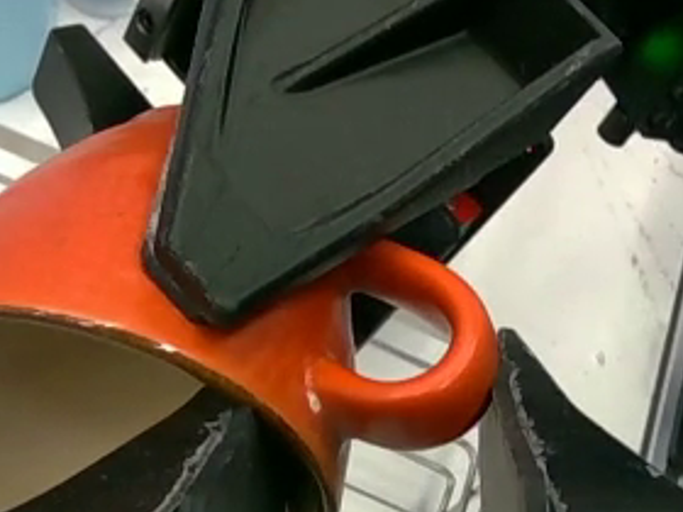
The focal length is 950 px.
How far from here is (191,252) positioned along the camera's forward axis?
0.355 ft

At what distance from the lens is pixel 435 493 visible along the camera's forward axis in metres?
0.469

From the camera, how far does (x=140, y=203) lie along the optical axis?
12.0 cm

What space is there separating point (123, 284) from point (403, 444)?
0.126 ft

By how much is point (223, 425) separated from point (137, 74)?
543 millimetres

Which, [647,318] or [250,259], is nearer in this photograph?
[250,259]

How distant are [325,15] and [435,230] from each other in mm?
55

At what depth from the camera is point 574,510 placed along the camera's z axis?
0.258 feet

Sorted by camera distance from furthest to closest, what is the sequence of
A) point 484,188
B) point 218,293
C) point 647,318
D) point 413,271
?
point 647,318
point 484,188
point 413,271
point 218,293

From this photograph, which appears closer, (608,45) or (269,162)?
(269,162)

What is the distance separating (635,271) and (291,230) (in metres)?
0.513

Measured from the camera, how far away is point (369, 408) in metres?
0.115

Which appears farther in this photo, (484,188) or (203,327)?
(484,188)

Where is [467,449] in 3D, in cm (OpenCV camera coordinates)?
(6.5, 9.9, 48.3)

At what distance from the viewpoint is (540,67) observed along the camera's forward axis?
151 millimetres

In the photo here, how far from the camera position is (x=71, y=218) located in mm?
116

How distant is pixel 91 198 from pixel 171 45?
0.115 metres

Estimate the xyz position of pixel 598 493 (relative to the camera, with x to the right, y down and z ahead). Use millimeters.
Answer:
(23, 21, 83)

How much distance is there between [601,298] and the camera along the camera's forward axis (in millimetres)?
572

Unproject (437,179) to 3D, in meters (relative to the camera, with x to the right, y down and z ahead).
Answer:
(0.013, -0.011, 0.130)

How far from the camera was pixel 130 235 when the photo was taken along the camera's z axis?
0.115 m

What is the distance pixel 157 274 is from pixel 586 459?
5.1 cm

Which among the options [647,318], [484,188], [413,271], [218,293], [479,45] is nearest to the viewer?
[218,293]
